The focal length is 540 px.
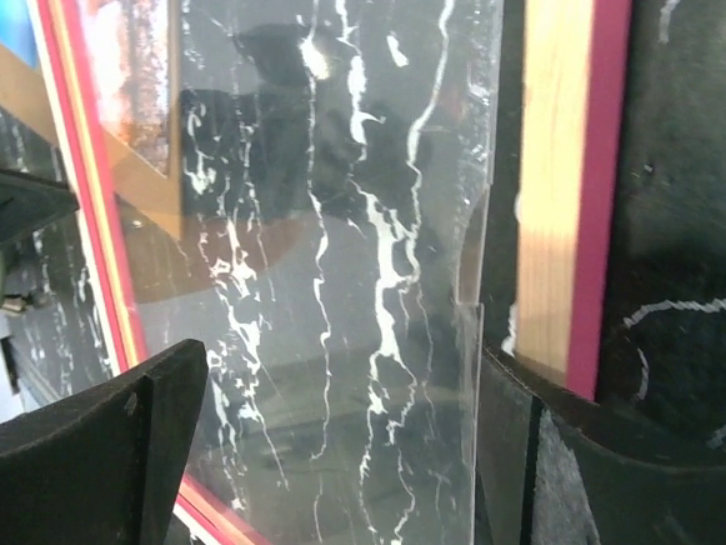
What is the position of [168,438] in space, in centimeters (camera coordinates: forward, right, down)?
(11.9, -4.3, 3.7)

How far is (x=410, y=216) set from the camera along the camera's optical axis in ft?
0.604

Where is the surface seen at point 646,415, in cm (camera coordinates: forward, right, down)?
(14.3, 7.6, 3.8)

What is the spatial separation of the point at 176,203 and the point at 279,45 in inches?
4.73

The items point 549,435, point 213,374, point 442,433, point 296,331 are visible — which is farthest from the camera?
point 213,374

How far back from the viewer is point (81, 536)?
0.269 feet

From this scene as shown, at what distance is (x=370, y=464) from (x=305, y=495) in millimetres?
66

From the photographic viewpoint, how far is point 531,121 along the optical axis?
13.5 centimetres

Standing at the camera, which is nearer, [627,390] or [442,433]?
[627,390]

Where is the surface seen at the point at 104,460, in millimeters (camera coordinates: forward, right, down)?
(90, -44, 32)

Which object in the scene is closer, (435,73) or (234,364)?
(435,73)

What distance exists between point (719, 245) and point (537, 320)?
4.5 centimetres

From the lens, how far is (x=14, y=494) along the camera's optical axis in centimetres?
6.6

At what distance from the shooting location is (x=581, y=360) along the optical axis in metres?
0.144

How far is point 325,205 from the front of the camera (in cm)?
21.3

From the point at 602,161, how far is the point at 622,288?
0.110ft

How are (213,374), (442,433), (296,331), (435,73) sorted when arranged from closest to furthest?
(435,73) < (442,433) < (296,331) < (213,374)

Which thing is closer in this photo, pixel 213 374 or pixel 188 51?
pixel 188 51

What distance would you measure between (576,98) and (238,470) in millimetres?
292

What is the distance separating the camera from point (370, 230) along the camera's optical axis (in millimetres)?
199

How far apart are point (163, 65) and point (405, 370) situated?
0.187 metres

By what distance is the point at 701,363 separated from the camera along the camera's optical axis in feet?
0.427

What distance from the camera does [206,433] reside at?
13.75 inches
